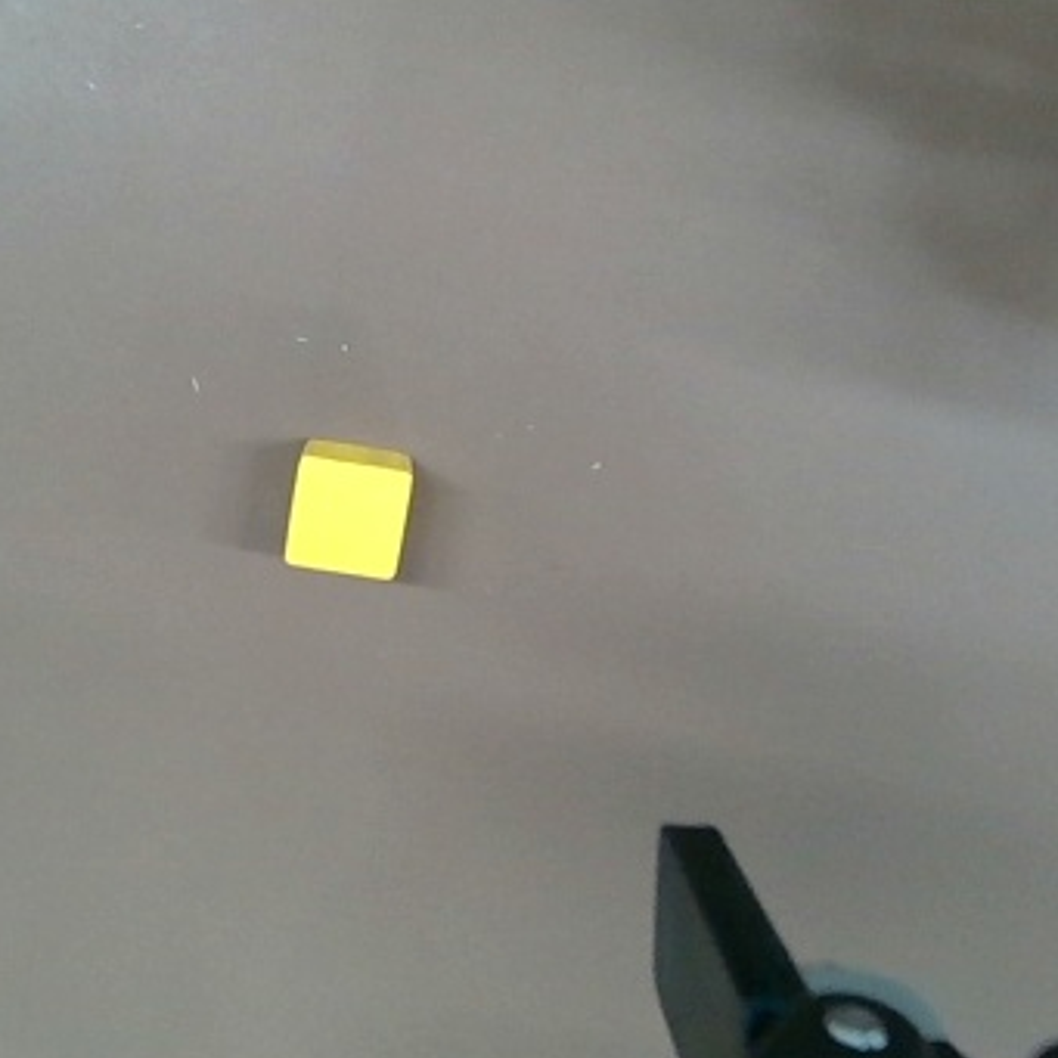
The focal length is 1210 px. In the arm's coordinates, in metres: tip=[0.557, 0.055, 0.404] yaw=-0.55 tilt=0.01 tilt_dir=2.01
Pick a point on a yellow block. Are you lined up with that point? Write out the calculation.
Yellow block: pixel (349, 504)
Going straight down, the gripper lands at: (372, 462)
Gap right in the picture ≈ -0.010 m
Gap up in the picture ≈ -0.016 m
Picture right, in the arm's axes = (cos(yaw), sin(yaw)) = (cos(-0.55), sin(-0.55)) = (0.853, -0.523)
Picture up, in the arm's axes = (-sin(yaw), cos(yaw)) = (0.523, 0.853)
Move = gap right * picture right + gap up * picture up = -0.010 * (0.853, -0.523) + (-0.016) * (0.523, 0.853) = (-0.017, -0.008) m
Target = tip + move = (0.557, 0.055) + (-0.017, -0.008) = (0.540, 0.047) m
Distance to move = sqrt((-0.017)^2 + (-0.008)^2) = 0.019 m
Lined up (within 0.02 m)? 0.019 < 0.02, so yes
